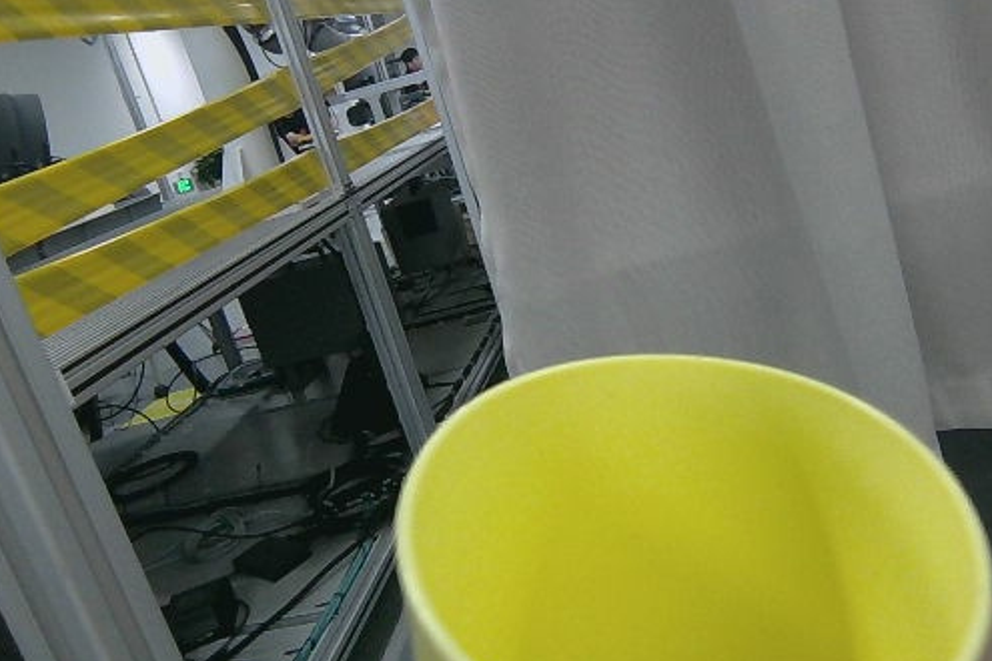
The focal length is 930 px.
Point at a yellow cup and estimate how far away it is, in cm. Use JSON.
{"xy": [660, 537], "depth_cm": 15.8}
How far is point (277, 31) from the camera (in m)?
2.044
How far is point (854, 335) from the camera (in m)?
0.797
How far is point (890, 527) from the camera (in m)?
0.128
